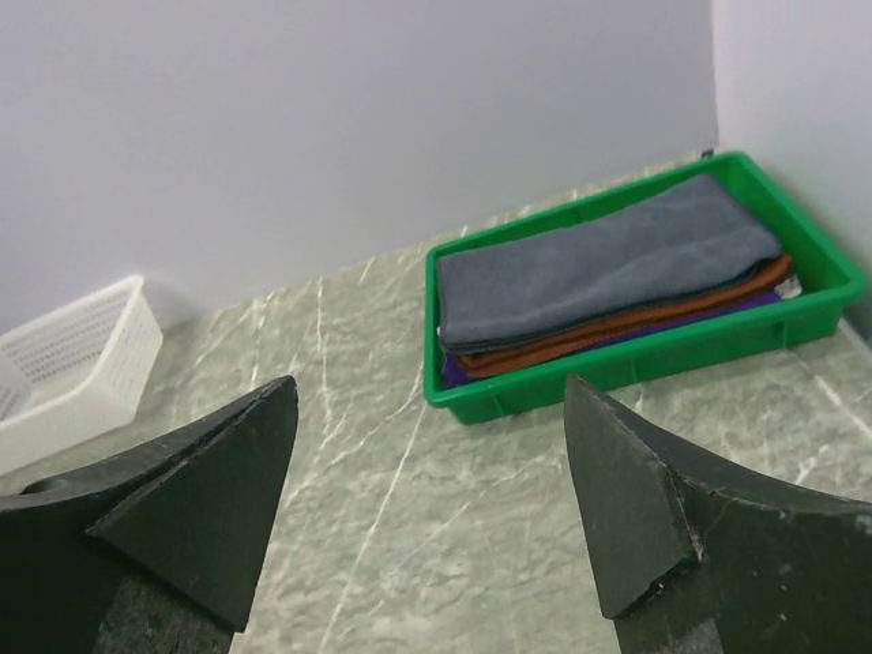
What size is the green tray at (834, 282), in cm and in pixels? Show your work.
True span ~ 36.6 cm
Edge pixels: (425, 331), (824, 233)
Span in the image = sqrt((824 - 425)**2 + (331 - 233)**2) = 411 px
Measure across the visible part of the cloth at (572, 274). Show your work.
True span ~ 29.3 cm
Edge pixels: (441, 316), (753, 217)
Span in the image = sqrt((753 - 441)**2 + (316 - 217)**2) = 327 px
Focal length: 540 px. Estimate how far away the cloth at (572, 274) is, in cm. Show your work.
Distance = focal length * true span / span in the image = 540 * 29.3 / 327 = 48.4 cm
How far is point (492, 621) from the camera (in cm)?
39.3
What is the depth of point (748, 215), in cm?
47.4
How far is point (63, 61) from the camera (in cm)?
62.9
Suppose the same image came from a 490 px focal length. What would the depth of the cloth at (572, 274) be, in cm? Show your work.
Distance = focal length * true span / span in the image = 490 * 29.3 / 327 = 43.9 cm
